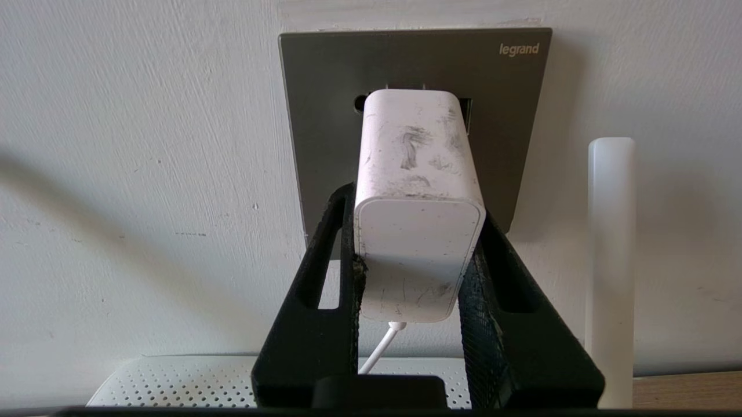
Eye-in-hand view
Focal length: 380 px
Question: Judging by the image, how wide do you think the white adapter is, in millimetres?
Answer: 30

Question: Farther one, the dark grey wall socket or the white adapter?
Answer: dark grey wall socket

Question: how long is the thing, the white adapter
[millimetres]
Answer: 71

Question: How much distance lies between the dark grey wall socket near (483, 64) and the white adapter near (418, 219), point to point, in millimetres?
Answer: 63

